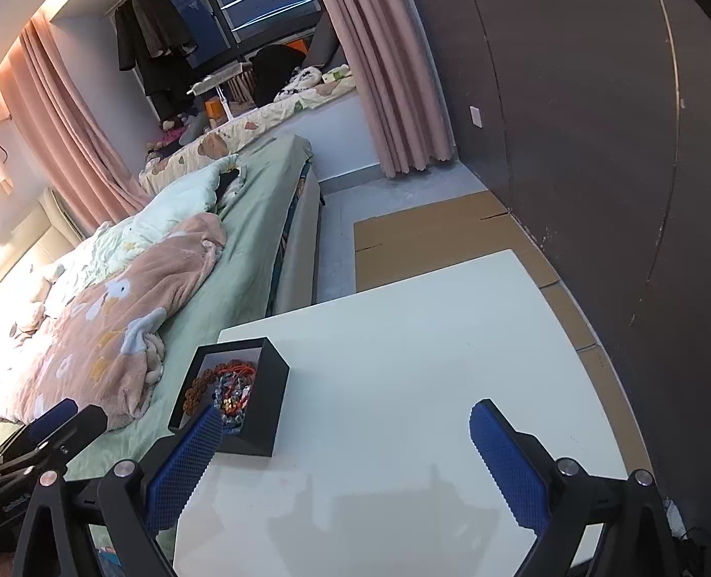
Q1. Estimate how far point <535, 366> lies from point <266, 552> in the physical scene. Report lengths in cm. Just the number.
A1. 31.1

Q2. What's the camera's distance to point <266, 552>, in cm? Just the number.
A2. 20.1

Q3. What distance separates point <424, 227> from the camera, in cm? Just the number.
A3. 129.8

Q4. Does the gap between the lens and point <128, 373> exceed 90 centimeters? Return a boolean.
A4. false

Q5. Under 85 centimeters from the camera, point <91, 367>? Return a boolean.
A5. true

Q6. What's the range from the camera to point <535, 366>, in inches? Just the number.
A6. 10.3

